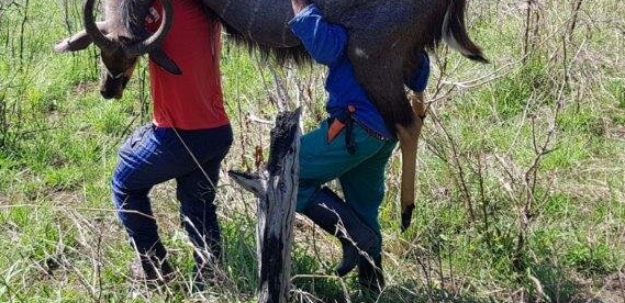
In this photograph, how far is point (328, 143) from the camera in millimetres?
2961

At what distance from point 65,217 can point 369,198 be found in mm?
1628

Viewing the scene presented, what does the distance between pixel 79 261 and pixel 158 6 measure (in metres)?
1.23

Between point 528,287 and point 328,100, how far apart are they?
120 cm

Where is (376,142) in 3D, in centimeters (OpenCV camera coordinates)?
(25, -4, 298)

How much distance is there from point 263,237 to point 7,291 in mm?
1483

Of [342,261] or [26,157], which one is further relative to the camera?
[26,157]

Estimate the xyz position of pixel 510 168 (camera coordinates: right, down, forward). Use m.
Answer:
(0.97, 0.08, 3.81)

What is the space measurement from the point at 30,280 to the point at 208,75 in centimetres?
125

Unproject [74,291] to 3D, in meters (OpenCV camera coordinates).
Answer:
(-1.03, 0.61, 3.26)

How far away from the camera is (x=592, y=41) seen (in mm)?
5965

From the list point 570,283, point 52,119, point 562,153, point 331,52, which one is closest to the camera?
point 331,52

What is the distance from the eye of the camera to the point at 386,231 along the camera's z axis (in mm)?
3776

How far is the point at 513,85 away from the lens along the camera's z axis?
17.8 feet

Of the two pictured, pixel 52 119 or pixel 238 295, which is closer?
pixel 238 295

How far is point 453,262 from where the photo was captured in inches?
138

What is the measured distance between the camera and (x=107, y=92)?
3268 millimetres

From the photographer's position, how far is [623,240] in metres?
3.81

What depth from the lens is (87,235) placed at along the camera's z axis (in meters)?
3.64

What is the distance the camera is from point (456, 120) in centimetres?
501

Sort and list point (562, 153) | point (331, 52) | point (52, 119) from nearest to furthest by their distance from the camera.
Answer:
point (331, 52), point (562, 153), point (52, 119)

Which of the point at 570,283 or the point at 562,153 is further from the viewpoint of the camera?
the point at 562,153

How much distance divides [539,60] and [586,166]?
1.34 m
